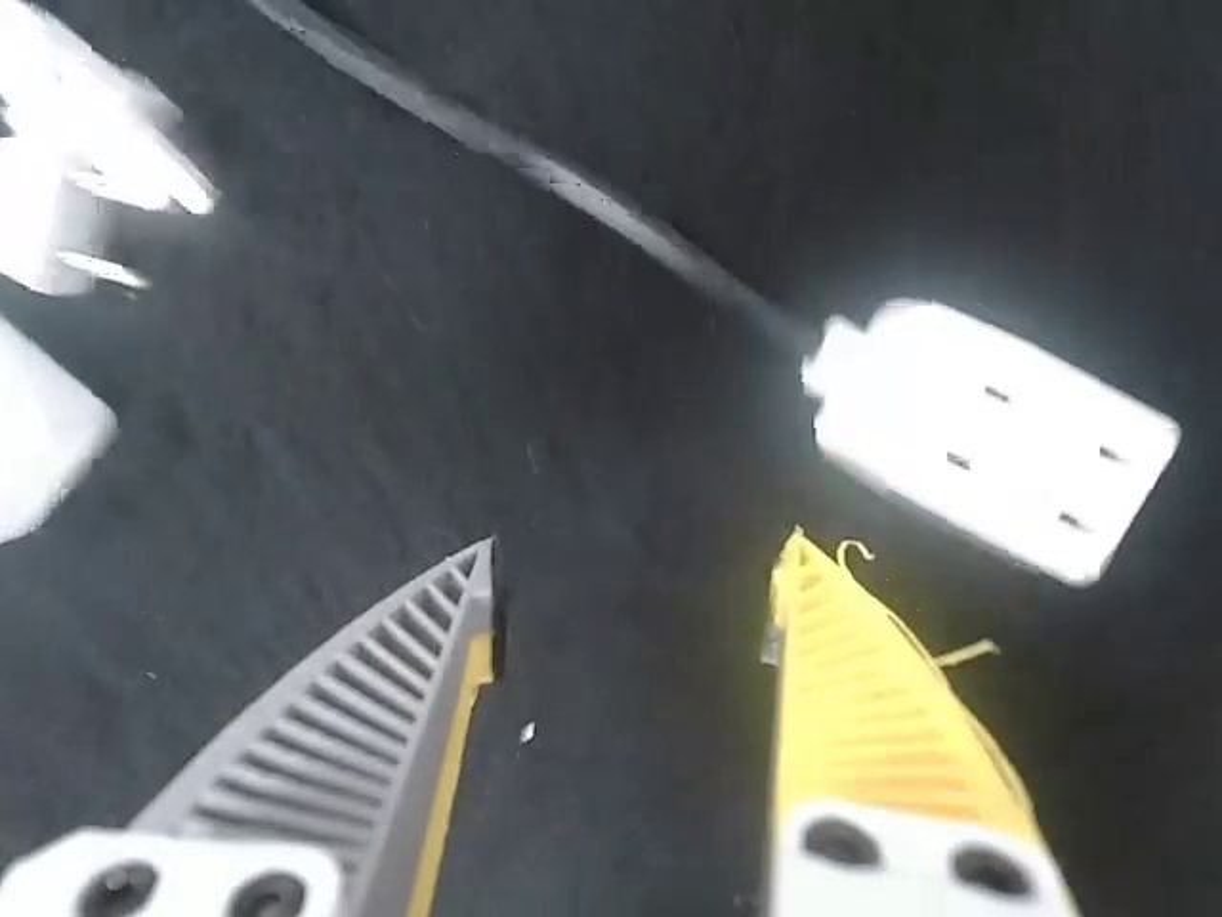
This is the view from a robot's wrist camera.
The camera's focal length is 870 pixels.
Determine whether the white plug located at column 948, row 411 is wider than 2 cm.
yes
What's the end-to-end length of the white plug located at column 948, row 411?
~6.0 cm
